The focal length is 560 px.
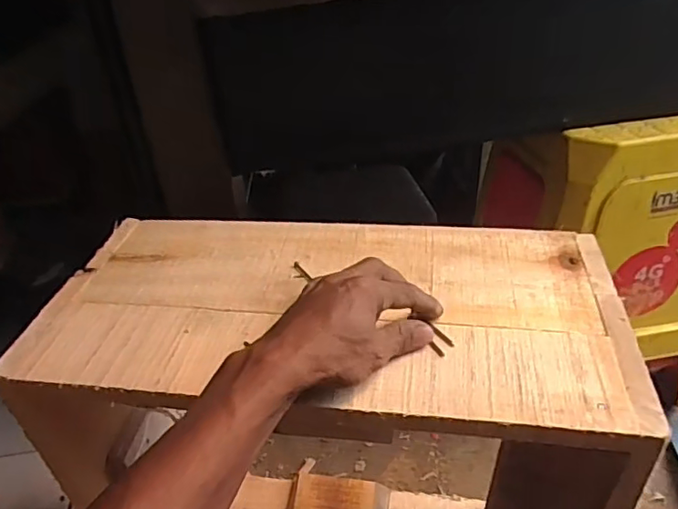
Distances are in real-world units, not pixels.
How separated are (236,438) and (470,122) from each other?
561mm

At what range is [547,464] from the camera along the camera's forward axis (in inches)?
14.84

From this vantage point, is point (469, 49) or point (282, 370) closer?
point (282, 370)

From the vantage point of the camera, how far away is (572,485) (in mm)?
385

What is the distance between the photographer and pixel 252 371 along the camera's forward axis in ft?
1.095

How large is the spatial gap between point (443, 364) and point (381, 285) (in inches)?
3.00

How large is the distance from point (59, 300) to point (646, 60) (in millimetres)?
742

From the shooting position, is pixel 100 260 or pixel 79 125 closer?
pixel 100 260

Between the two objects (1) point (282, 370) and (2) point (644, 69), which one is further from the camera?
(2) point (644, 69)

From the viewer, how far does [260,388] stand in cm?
32.1

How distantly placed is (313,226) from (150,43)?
0.832 metres

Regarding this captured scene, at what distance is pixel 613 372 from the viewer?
0.396 metres

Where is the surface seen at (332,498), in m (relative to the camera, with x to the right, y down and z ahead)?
(-0.010, 0.360, 0.792)

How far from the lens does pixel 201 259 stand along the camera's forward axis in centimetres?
54.2

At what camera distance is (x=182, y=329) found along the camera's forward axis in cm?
45.4

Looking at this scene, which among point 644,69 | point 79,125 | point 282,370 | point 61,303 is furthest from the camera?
point 79,125

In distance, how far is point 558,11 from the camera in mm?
695

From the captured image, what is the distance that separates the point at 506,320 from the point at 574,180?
0.393 m

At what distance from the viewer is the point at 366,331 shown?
37.3 centimetres

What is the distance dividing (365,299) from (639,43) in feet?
1.892

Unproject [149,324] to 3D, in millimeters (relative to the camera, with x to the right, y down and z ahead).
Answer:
(-160, 60, 463)

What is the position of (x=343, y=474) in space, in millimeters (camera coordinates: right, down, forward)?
(7, 360, 881)

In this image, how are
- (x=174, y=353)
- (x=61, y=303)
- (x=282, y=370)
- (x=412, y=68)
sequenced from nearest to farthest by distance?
(x=282, y=370) < (x=174, y=353) < (x=61, y=303) < (x=412, y=68)
